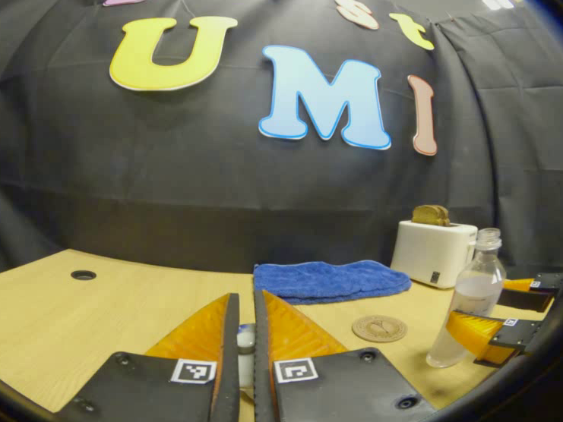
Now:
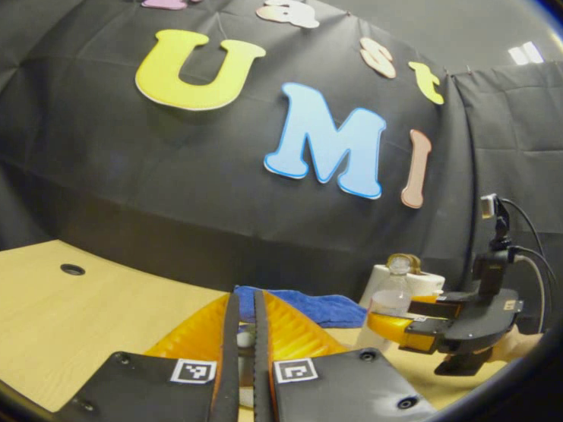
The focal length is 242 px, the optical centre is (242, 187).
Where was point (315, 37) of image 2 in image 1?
[286, 1]
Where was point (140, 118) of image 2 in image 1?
[121, 111]
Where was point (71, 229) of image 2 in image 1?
[78, 236]
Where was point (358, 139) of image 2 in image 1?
[354, 90]
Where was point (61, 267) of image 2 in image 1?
[72, 274]
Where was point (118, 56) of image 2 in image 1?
[88, 56]
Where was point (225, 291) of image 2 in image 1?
[243, 273]
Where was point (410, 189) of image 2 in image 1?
[421, 135]
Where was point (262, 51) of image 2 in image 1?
[234, 22]
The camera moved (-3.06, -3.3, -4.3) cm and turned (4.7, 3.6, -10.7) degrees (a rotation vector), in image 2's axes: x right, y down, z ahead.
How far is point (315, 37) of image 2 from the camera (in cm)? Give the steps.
Match in image 1: (286, 1)
Lens distortion: too large to triangulate
Depth ~ 77.3 cm
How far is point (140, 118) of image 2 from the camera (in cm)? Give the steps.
Match in image 1: (121, 111)
Lens distortion: too large to triangulate
Depth ~ 60.7 cm
